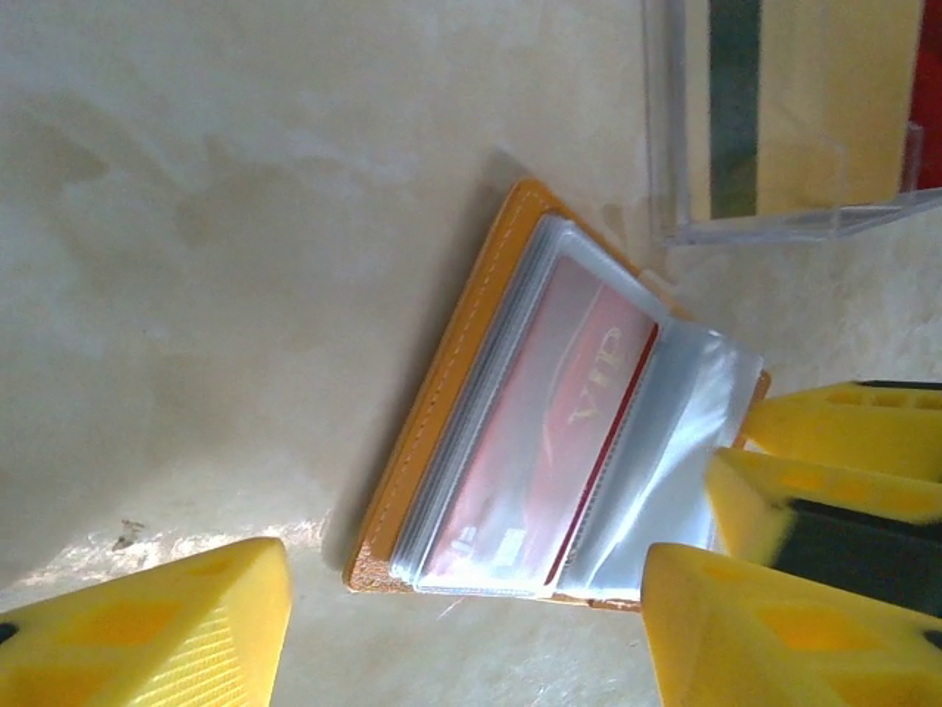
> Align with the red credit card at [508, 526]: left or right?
right
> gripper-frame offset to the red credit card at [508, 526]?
right by 11 mm, then down by 36 mm, then forward by 50 mm
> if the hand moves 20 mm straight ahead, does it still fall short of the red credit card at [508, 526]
yes
